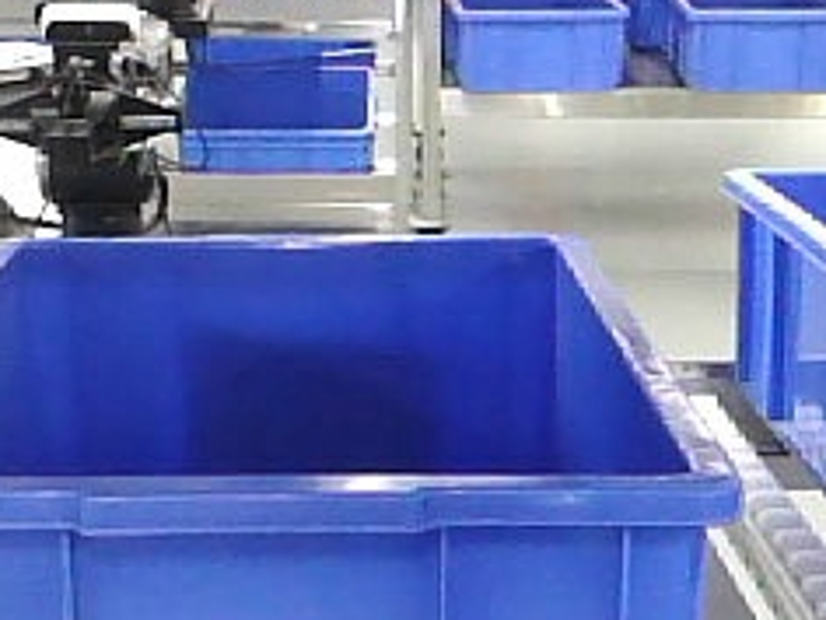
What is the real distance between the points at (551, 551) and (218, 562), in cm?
12.2
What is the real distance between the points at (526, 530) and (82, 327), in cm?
50.6
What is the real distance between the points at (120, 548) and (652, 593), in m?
0.195
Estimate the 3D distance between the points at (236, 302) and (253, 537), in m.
0.449
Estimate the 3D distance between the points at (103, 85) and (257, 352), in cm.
38.1
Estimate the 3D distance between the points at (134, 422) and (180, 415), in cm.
2.9
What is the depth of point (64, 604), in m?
0.627
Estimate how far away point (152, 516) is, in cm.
60.2
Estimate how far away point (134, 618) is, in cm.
63.4
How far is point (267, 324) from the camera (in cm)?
105.6
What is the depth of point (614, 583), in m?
0.633
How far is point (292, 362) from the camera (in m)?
1.064
